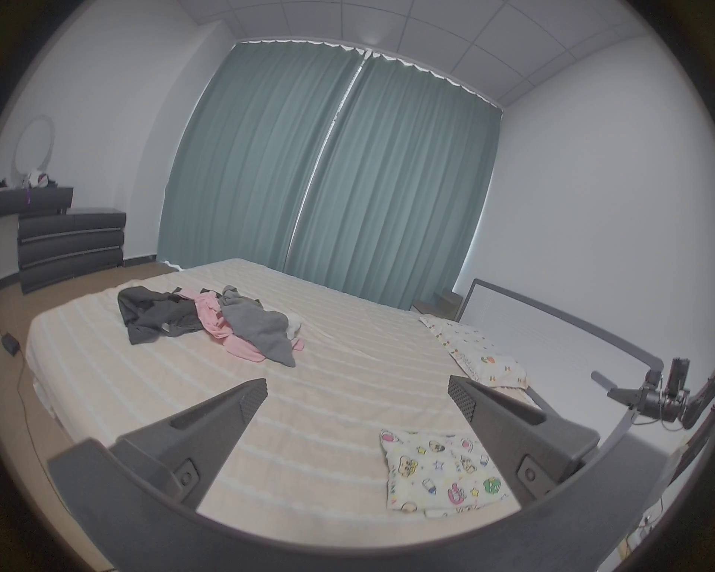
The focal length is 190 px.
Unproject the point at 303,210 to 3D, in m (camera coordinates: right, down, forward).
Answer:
(-0.466, -0.669, 1.620)

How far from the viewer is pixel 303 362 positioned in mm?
577

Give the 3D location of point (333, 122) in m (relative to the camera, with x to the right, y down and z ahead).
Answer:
(-0.208, -1.483, 1.417)

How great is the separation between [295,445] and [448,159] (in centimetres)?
221.9

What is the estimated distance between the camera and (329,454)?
0.310 m

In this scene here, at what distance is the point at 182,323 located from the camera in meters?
0.464

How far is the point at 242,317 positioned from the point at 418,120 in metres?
2.127

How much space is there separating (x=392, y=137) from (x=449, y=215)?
0.913 meters

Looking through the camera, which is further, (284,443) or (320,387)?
(320,387)

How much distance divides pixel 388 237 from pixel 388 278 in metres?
0.381

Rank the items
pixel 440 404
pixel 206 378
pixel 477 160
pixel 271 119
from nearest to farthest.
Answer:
pixel 206 378 < pixel 440 404 < pixel 271 119 < pixel 477 160

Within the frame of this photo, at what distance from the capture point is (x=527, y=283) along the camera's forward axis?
99.0cm

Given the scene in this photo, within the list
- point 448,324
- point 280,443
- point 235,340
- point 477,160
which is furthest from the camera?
point 477,160

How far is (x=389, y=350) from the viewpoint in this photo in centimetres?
82.7

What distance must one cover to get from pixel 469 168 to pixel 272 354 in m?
2.199

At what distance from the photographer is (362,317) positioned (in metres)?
1.123

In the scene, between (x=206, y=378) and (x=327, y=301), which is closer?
(x=206, y=378)

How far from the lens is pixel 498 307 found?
1168 mm

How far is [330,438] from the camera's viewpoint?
0.352 m

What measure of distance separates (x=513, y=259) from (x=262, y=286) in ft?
5.594

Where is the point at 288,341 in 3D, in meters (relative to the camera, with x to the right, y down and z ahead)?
(-0.221, 0.181, 0.598)

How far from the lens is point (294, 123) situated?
139.3cm
